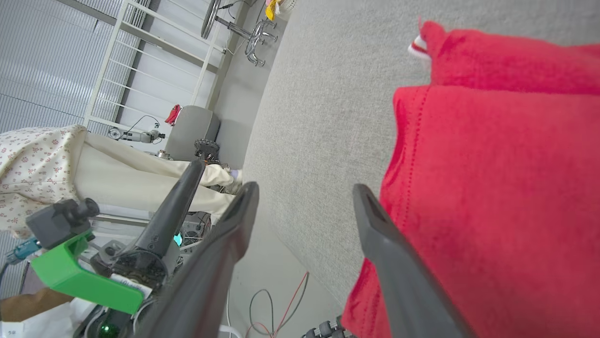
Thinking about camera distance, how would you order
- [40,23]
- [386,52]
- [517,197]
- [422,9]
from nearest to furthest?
[517,197], [422,9], [386,52], [40,23]

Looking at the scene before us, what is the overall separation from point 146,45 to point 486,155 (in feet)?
10.05

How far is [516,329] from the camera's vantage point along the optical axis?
0.324 ft

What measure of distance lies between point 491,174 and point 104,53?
10.258ft

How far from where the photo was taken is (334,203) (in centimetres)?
22.3

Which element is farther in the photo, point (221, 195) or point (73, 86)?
point (73, 86)

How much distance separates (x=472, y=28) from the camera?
141 mm

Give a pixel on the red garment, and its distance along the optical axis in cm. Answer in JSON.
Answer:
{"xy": [495, 188], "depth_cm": 11.0}

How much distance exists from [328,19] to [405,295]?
13.03 inches

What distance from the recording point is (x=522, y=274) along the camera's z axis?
0.10 meters

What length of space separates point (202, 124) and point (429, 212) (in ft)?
7.07

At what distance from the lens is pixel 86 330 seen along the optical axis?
0.624 feet

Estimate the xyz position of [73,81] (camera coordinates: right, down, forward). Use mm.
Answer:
(-2196, -852, 2170)

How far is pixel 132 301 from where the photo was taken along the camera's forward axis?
182 millimetres

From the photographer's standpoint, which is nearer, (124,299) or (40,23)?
(124,299)

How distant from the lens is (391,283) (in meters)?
0.07

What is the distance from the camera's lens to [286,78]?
37.7 cm

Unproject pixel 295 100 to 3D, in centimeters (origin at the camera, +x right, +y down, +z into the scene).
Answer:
(-0.6, -9.4, 32.5)
